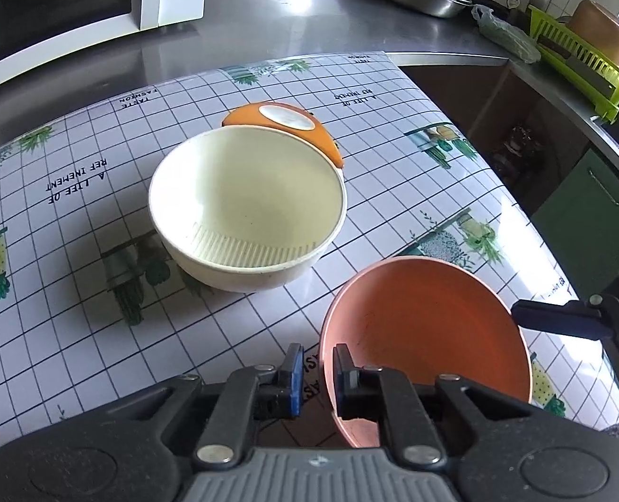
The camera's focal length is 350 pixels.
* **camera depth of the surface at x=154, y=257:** 22.0 centimetres
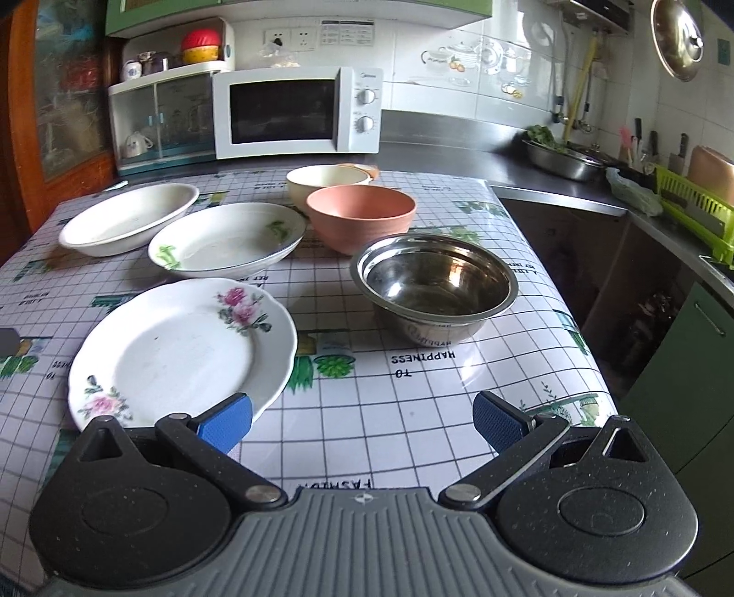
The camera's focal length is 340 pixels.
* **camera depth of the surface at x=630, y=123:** 94.8 centimetres
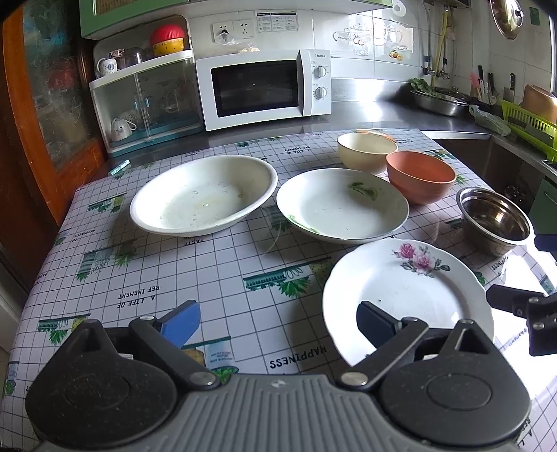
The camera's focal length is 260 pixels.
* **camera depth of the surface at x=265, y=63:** 66.4 centimetres
